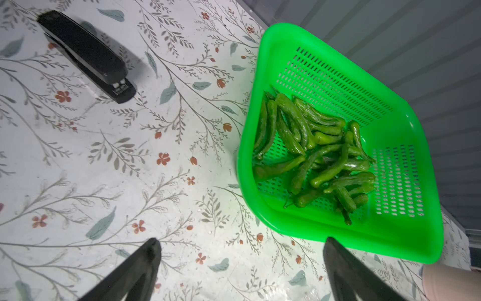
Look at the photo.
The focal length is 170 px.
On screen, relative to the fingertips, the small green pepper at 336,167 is higher.
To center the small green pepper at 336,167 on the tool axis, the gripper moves 6.8in right and 2.9in down.
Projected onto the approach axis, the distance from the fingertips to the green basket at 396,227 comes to 6.0in.
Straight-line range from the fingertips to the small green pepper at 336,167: 10.5in.
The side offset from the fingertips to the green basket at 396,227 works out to 11.4in right.
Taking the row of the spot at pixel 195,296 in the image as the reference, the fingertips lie above it.
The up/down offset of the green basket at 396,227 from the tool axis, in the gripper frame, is 6.7in down.
